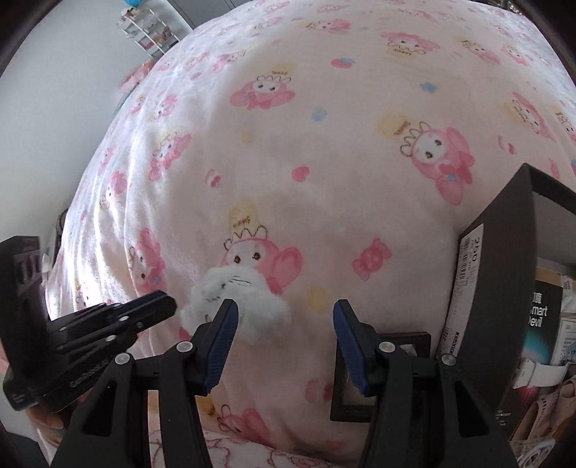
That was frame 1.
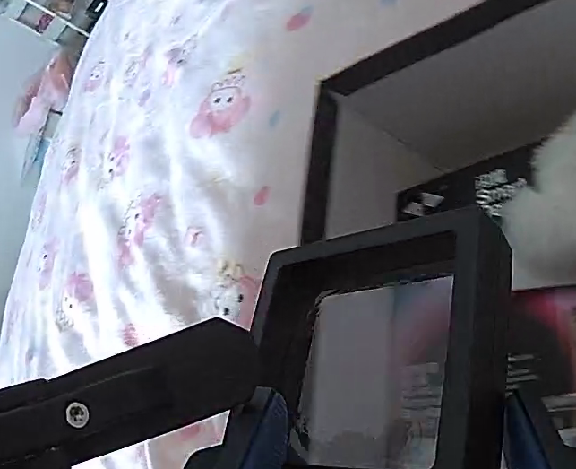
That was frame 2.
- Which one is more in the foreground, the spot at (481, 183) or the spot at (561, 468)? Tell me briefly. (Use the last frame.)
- The spot at (561, 468), I think.
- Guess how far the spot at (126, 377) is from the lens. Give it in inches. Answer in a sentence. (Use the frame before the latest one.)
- It's about 2.0 in away.
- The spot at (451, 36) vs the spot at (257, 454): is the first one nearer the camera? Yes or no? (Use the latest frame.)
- No.
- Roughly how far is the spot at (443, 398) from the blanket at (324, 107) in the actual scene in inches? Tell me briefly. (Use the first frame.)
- About 9.6 in apart.
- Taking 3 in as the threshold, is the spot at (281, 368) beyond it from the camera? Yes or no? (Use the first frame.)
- Yes.
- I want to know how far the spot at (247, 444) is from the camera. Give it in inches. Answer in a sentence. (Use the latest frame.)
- The camera is 3.8 in from the spot at (247, 444).
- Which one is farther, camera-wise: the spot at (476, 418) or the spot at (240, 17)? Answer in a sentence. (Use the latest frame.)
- That would be the spot at (240, 17).
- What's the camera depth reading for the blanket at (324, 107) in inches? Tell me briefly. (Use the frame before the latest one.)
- 7.7 in from the camera.
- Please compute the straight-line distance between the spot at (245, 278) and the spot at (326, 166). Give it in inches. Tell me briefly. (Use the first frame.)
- Around 4.6 in, point to point.
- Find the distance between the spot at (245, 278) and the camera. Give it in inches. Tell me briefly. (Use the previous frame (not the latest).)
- Around 7.0 in.
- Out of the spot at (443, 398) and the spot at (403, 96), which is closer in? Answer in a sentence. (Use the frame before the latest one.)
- It looks like the spot at (443, 398) is nearer.
